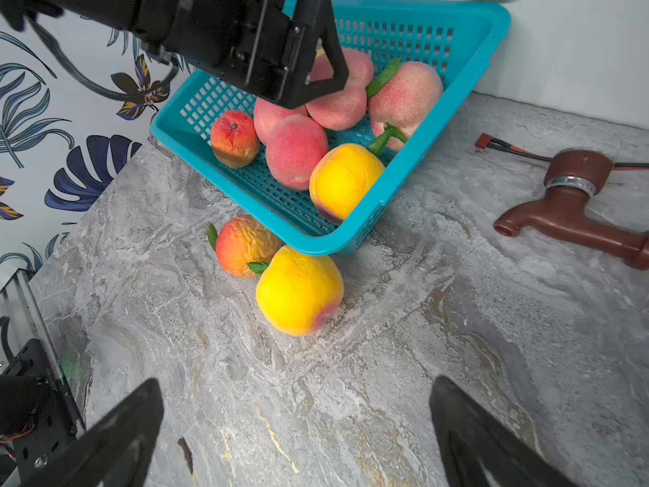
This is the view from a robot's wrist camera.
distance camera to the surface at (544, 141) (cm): 29.3
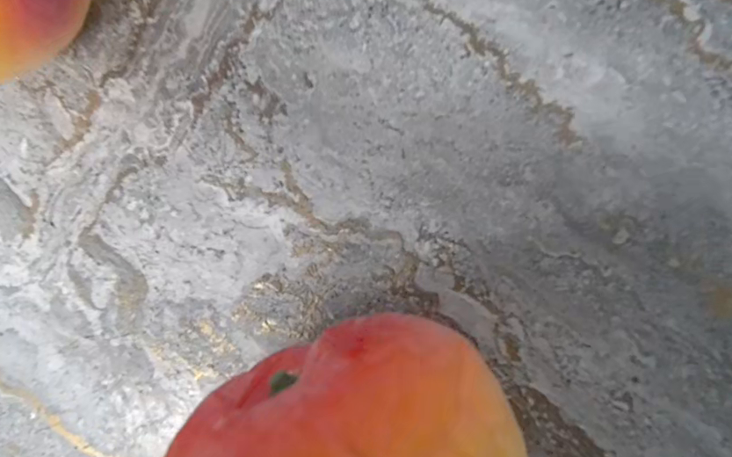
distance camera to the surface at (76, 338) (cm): 16.2
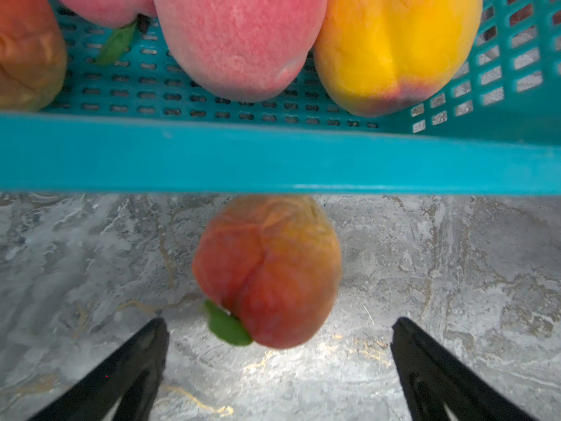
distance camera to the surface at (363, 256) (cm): 16.4
